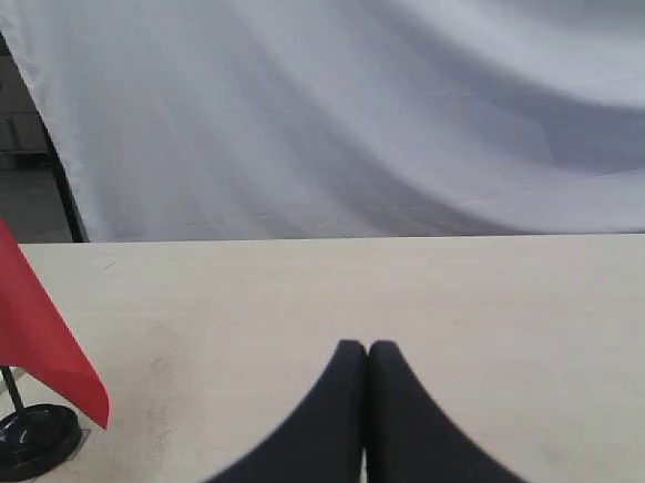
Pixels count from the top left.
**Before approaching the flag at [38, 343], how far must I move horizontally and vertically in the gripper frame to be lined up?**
0.181 meters to the left; 0.091 meters down

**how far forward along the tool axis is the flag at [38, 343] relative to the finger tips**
0.179 meters

